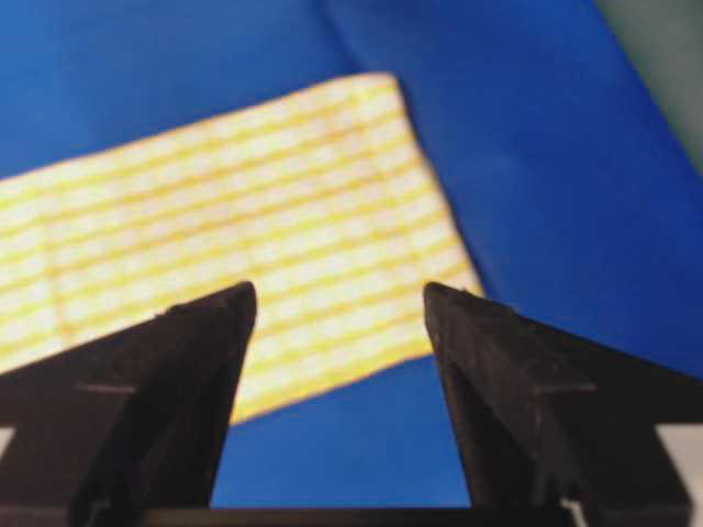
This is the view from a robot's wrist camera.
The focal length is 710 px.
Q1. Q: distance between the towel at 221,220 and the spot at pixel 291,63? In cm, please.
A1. I'd say 9.4 cm.

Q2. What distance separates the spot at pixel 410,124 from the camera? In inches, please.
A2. Roughly 13.2 in.

